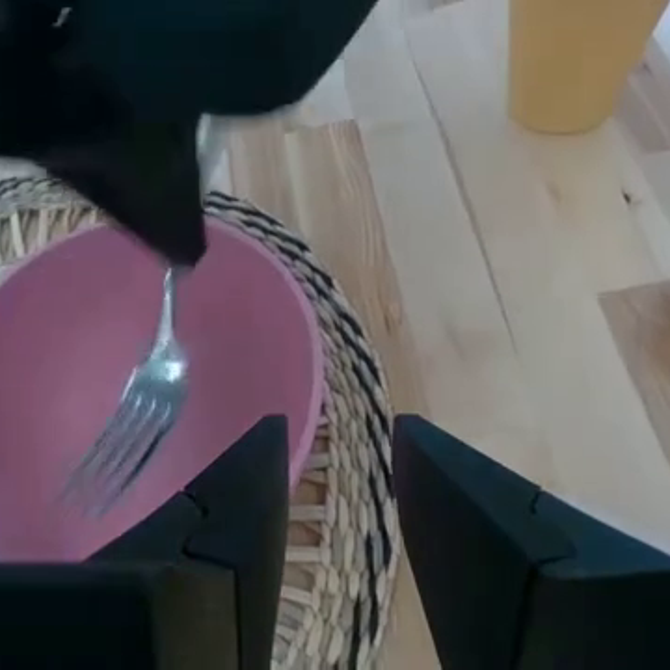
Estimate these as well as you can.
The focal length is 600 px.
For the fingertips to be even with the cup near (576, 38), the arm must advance 20.8 cm.
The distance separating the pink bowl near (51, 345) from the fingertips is 19.1 cm.
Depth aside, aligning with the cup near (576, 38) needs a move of 12.0 cm to the right and 9.2 cm up.
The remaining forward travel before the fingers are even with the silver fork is 15.3 cm.
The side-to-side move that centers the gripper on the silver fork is 8.1 cm to the left.
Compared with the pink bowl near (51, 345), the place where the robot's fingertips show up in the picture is lower.
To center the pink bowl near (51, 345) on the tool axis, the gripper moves 11.5 cm to the left and 3.6 cm down.
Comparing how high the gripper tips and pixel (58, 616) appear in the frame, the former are higher.
